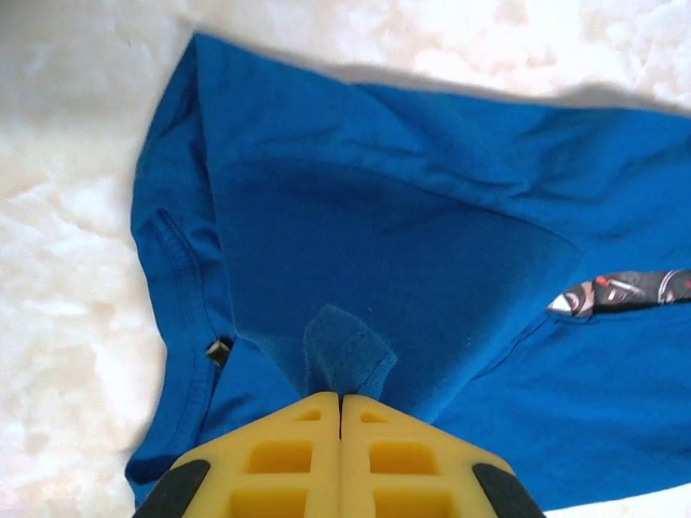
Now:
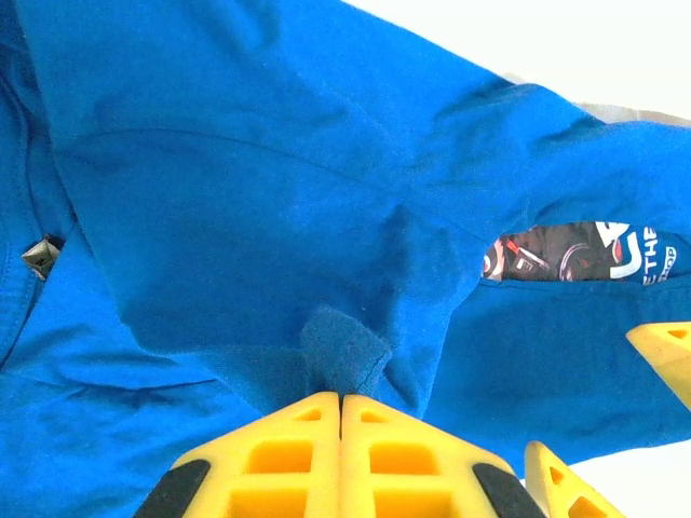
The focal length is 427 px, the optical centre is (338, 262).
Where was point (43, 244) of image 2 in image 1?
[217, 343]
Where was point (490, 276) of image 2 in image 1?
[579, 314]
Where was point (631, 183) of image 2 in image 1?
out of view
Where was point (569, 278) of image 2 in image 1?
[670, 301]
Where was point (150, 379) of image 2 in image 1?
hidden
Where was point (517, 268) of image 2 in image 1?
[609, 299]
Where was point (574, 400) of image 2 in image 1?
[688, 420]
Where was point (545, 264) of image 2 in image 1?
[641, 291]
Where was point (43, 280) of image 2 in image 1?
[220, 367]
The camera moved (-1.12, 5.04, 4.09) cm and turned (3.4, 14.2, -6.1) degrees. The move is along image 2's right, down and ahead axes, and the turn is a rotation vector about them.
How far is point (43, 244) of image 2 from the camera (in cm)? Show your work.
Same point in image 1: (217, 343)
Lens distortion: small
With the camera's turn undone = (217, 343) rotated by (-3.4, -14.2, 6.1) degrees = (78, 359)
Disparity in y = 359 − 244 = 115 px
Pixels from centre = 359 − 262 = 97 px
Depth = (focal length × move down − pixels from centre × move ahead) / disparity = (427 × 5.04 − 97 × 4.09) / 115 = (2152.08 − 396.73) / 115 = 1755.35 / 115 = 15.3 cm
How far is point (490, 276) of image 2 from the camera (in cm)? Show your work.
Same point in image 1: (579, 314)
Lens distortion: small
With the camera's turn undone = (579, 314) rotated by (-3.4, -14.2, 6.1) degrees = (449, 352)
Disparity in y = 352 − 276 = 76 px
Pixels from centre = 352 − 262 = 90 px
Depth = (focal length × move down − pixels from centre × move ahead) / disparity = (427 × 5.04 − 90 × 4.09) / 76 = (2152.08 − 368.1) / 76 = 1783.98 / 76 = 23.5 cm
